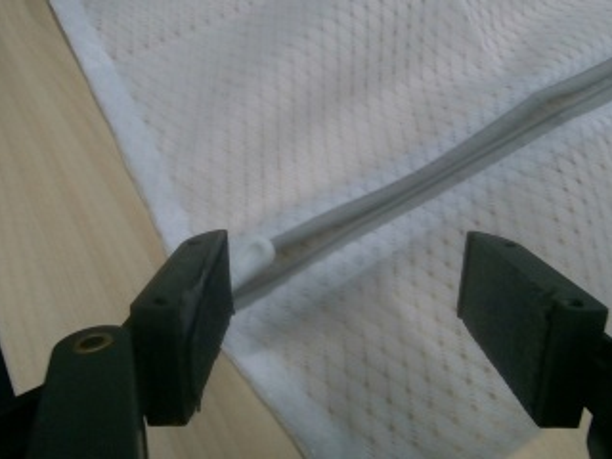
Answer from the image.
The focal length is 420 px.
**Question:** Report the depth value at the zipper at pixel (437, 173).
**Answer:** The camera is 0.150m from the zipper at pixel (437, 173).

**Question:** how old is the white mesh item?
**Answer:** can't tell from the photo

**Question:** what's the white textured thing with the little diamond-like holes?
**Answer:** mesh fabric, maybe a mesh bag

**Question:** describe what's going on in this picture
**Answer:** a gripper with two dark jaws is hovering over a white mesh-like piece of fabric lying on a light wood-look surface. a grey strip runs diagonally across the fabric, with a small white piece at its lower left end, close to the left jaw.

